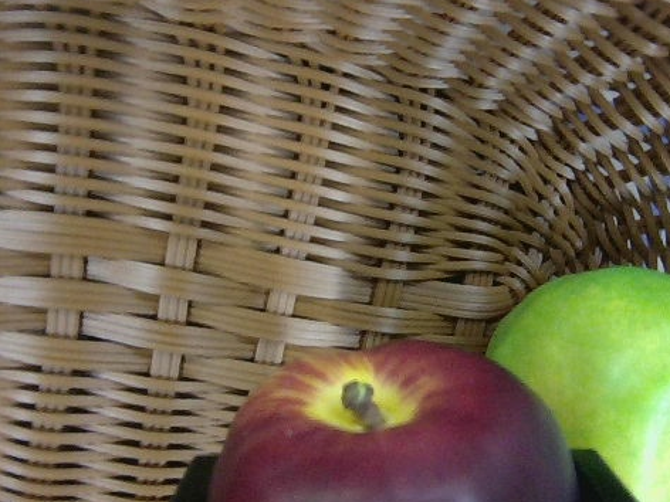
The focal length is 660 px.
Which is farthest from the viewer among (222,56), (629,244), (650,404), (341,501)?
(629,244)

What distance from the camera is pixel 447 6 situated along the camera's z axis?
0.177 metres

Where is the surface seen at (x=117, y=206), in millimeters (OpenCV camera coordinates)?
(-62, -13, 187)

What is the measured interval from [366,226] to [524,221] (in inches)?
2.25

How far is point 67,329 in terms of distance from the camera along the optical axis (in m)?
0.189

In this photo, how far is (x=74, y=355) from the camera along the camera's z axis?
0.190m

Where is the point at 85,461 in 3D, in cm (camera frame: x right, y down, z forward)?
(-7.4, 6.2, 19.6)

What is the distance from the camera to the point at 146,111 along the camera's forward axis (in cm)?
18.6

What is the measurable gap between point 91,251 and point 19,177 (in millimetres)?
27

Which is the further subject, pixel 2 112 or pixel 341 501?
pixel 2 112

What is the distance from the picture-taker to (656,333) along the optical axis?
168 millimetres

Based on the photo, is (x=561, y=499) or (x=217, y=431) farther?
(x=217, y=431)

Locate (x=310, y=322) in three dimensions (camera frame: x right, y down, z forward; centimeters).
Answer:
(-0.8, 2.2, 20.7)

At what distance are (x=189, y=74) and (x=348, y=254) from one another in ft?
0.236

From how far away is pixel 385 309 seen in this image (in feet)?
0.699

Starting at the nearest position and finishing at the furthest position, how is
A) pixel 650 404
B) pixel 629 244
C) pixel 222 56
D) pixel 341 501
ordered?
pixel 341 501 < pixel 650 404 < pixel 222 56 < pixel 629 244

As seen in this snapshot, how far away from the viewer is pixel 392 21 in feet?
0.607

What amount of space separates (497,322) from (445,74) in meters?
0.086

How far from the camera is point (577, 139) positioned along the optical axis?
214mm

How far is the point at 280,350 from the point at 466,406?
8.6cm

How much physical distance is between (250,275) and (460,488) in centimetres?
10.1

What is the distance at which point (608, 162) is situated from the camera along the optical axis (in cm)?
21.6

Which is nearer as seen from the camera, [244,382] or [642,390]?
[642,390]
